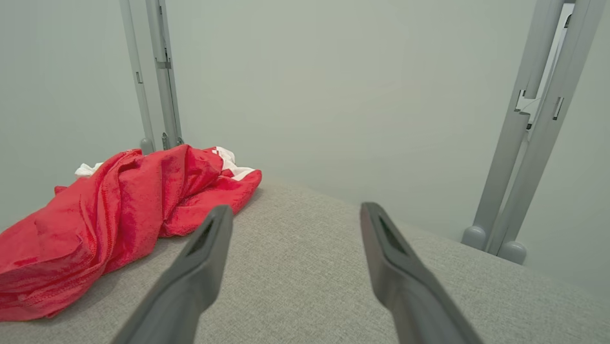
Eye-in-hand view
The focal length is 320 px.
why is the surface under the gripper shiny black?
it isn't shiny black, it's a speckled grey with a matte look.
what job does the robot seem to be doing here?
probably handling or folding fabric
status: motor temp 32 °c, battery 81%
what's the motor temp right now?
32 °c
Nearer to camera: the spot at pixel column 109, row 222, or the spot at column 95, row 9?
The spot at pixel column 109, row 222 is in front.
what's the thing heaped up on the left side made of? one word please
fabric
